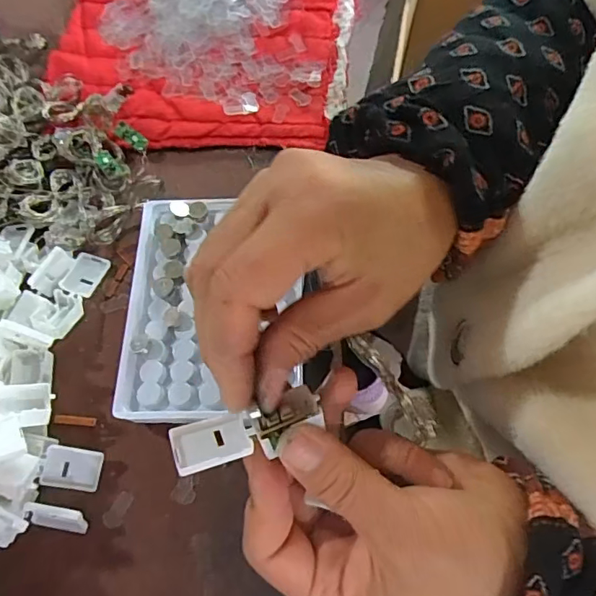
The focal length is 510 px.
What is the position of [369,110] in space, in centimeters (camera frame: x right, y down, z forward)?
(3.1, -8.1, 22.0)

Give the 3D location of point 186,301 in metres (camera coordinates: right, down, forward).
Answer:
(-0.061, 0.002, 0.280)

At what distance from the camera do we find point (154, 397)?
0.262 m

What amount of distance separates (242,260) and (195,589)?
17.3 cm

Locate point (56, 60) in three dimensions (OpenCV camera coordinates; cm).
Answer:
(-17.5, -17.2, 37.0)

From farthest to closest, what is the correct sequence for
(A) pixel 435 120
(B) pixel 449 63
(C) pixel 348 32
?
(C) pixel 348 32, (B) pixel 449 63, (A) pixel 435 120

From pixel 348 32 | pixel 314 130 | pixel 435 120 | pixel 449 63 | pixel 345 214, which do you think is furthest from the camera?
pixel 348 32

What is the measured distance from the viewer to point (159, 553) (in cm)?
25.0

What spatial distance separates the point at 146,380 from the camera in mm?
264

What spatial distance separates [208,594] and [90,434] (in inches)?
3.94

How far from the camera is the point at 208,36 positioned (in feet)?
1.246

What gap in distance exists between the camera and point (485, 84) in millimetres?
218

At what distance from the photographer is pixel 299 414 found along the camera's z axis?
0.191 metres

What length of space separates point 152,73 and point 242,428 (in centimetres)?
28.7

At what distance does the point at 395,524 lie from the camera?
0.587 feet

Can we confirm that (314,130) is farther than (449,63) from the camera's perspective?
Yes

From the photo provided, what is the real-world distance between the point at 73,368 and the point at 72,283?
51 mm

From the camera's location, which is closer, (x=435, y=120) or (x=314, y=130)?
(x=435, y=120)

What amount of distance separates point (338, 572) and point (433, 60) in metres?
0.227

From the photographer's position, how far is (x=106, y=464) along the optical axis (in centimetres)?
26.4

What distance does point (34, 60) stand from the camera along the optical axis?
1.225 feet

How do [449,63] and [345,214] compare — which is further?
[449,63]
